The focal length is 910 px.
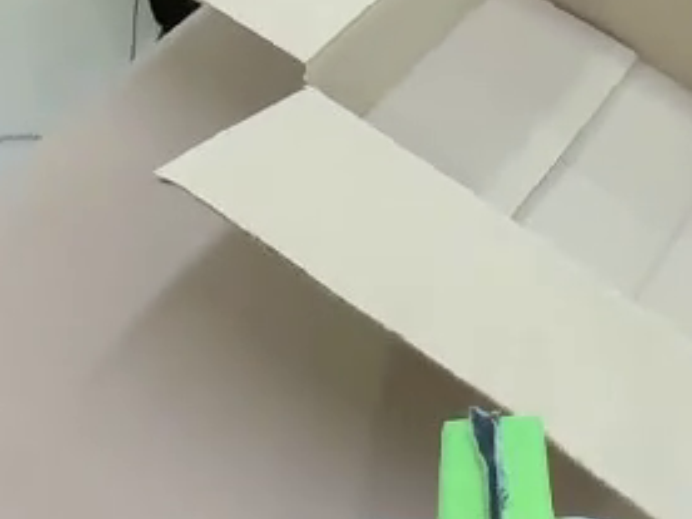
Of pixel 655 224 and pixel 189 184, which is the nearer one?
pixel 189 184

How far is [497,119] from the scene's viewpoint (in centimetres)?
61.7

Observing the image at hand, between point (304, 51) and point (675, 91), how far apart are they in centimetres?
30.7

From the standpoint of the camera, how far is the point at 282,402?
517 millimetres

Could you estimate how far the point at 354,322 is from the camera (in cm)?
54.3

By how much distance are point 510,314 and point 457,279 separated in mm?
29

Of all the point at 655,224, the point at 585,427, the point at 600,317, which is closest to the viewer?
the point at 585,427

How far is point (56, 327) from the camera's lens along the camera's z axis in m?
0.527

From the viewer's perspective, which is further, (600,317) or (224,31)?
(224,31)

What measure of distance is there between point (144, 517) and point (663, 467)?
0.903 ft

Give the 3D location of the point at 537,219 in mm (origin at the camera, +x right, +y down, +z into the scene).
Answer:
(124, -26, 582)

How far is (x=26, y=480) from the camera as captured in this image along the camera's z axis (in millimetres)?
484

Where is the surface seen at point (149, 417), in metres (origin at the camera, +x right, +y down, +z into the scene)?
(-0.113, 0.090, 0.507)

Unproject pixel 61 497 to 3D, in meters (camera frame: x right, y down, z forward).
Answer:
(-0.160, 0.133, 0.481)

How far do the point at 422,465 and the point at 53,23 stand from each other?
5.059 feet

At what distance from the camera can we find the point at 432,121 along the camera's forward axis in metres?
0.613

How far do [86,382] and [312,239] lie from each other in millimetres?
195

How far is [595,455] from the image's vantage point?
0.369m

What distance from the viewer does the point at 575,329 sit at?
425 mm

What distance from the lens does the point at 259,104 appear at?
610 mm

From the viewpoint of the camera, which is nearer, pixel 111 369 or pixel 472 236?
pixel 472 236

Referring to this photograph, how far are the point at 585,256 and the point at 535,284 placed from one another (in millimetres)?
149

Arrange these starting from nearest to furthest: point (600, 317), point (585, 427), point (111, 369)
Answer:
point (585, 427), point (600, 317), point (111, 369)
